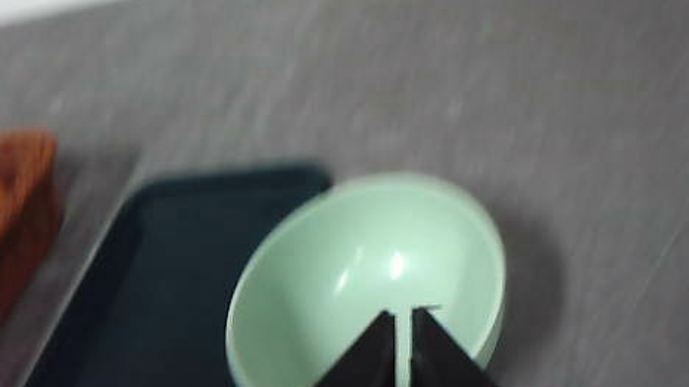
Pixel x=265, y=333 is 4 cm above the table.
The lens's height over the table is 30 cm.
